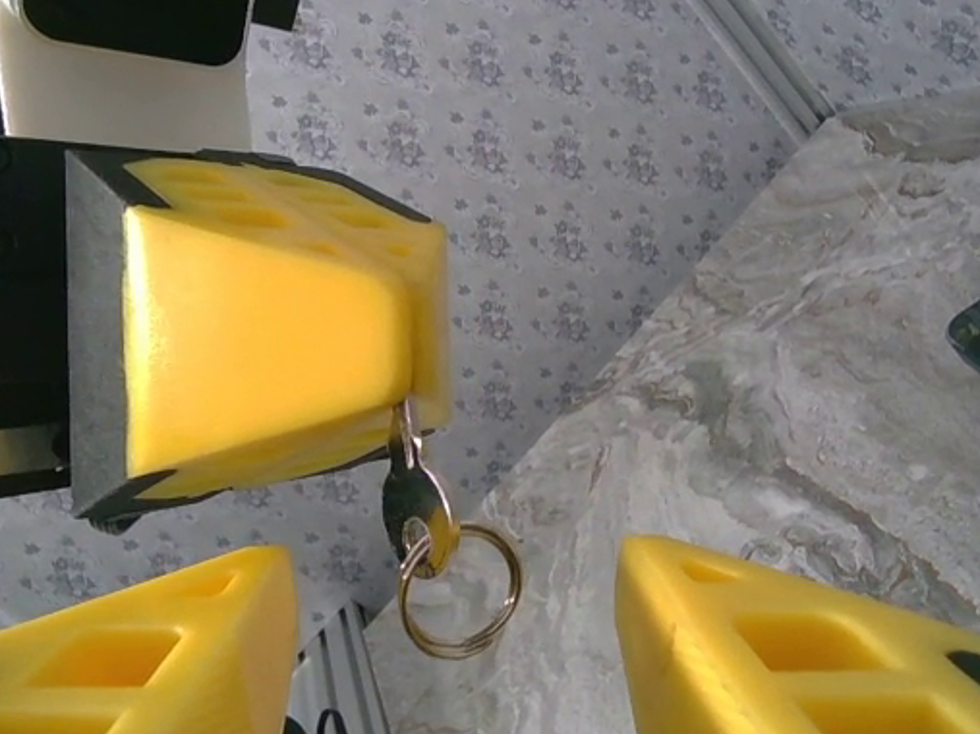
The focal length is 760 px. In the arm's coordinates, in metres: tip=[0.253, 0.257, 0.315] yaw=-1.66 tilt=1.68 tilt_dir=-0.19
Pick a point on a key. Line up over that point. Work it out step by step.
Key: at (410, 499)
Going straight down, the gripper lands at: (455, 576)
Offset right in the picture: about 0.002 m
Offset up in the picture: about 0.003 m
Picture right, in the arm's axes = (cos(yaw), sin(yaw)) = (cos(-1.66), sin(-1.66)) = (-0.089, -0.996)
Picture up, in the arm's axes = (-sin(yaw), cos(yaw)) = (0.996, -0.089)
Move = offset right * picture right + offset up * picture up = 0.002 * (-0.089, -0.996) + 0.003 * (0.996, -0.089) = (0.003, -0.002) m
Goal = tip + move = (0.253, 0.257) + (0.003, -0.002) = (0.256, 0.255) m
Length of the move = sqrt(0.003^2 + (-0.002)^2) = 0.004 m
Lined up before moving (within 0.02 m)? 0.004 < 0.02, so yes
